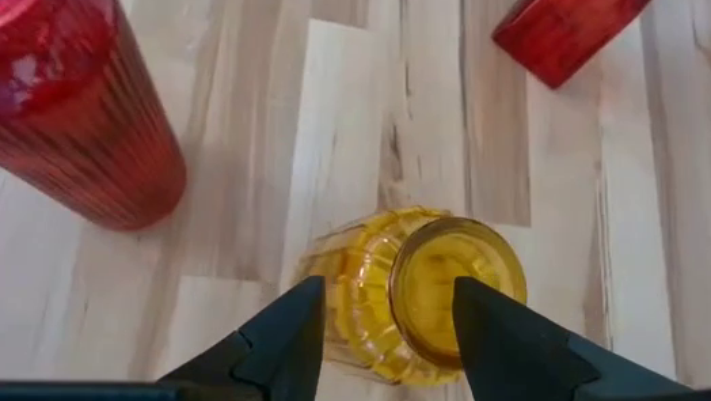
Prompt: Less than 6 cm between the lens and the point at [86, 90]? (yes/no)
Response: No

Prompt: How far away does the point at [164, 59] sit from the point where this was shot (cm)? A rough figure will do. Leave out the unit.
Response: 21

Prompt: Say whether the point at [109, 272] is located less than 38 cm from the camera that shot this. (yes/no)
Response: Yes

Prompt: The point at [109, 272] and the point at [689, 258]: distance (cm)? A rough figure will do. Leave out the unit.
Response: 31

